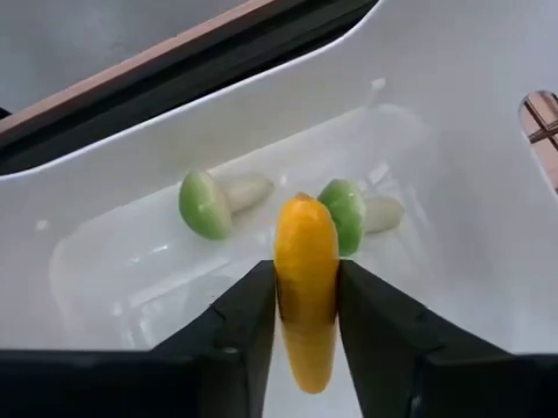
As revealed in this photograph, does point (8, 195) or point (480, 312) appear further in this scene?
point (480, 312)

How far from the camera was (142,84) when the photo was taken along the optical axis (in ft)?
0.51

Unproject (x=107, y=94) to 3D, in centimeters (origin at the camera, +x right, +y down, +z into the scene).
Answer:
(-7.1, -4.8, 15.5)

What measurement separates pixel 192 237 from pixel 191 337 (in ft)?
0.34

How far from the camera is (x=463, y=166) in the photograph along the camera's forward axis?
0.15m

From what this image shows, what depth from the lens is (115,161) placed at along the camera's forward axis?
0.12 meters

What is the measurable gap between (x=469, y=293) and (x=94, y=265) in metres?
0.16

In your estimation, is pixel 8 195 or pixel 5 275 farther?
pixel 5 275

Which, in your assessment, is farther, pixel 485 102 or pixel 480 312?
pixel 480 312

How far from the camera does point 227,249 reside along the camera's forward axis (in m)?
0.16

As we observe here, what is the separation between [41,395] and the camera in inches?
1.37

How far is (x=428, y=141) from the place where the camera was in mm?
160

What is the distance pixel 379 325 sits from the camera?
2.90 inches

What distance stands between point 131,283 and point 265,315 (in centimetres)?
10.5

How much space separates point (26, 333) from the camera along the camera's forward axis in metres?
0.15

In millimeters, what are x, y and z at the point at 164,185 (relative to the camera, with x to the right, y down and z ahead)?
(-49, -10, 161)

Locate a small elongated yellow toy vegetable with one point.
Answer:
(307, 279)

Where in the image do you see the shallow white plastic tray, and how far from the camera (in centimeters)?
(479, 138), 13.5 centimeters

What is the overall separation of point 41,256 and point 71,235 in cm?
1.4
